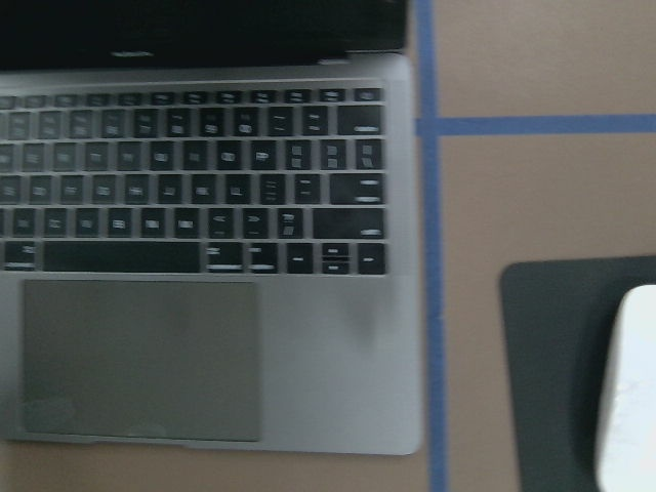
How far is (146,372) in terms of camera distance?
264 mm

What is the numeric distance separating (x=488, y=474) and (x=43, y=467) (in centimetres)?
24.8

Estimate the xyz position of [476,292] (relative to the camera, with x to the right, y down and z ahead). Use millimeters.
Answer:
(79, 24, 255)

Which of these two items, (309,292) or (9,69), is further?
(9,69)

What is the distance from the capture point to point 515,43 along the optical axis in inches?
10.20

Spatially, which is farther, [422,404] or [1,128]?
[1,128]

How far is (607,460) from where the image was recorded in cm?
23.8

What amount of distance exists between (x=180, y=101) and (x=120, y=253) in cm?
9.2

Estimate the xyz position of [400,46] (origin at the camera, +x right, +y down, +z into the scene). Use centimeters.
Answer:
(4.0, -11.1, 26.1)

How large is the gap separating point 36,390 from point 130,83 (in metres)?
0.183

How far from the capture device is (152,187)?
0.268 meters

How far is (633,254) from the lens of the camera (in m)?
0.250

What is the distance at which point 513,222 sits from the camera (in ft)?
0.837

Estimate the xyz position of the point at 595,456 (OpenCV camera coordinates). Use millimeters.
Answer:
(139, 109, 247)

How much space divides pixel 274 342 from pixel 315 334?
0.023m

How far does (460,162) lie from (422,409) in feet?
0.442

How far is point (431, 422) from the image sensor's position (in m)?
0.253

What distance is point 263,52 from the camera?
0.872 feet

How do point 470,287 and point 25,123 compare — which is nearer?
point 470,287

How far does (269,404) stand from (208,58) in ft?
0.641

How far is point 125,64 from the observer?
0.274m
